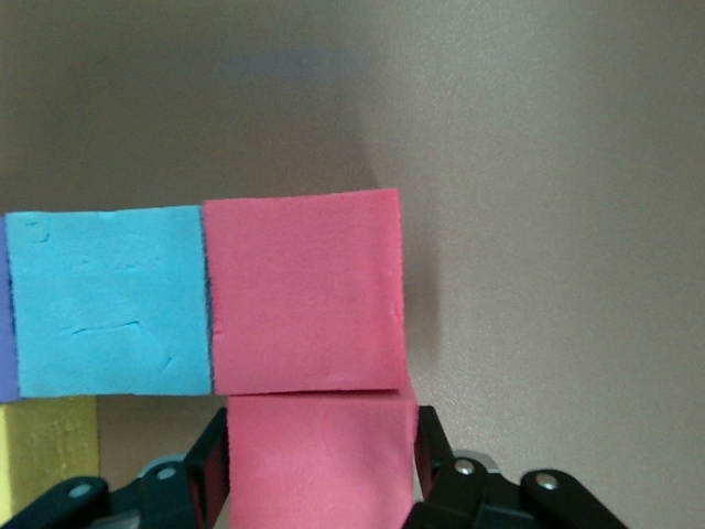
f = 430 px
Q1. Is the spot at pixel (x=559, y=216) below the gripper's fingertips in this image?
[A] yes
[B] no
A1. B

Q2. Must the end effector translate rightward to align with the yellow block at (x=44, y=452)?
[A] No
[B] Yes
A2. A

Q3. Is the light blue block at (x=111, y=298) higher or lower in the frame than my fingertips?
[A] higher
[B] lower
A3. A

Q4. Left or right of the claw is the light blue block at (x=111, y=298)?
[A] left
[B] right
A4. A

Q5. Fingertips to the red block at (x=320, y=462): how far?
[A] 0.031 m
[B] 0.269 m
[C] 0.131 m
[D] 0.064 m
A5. A

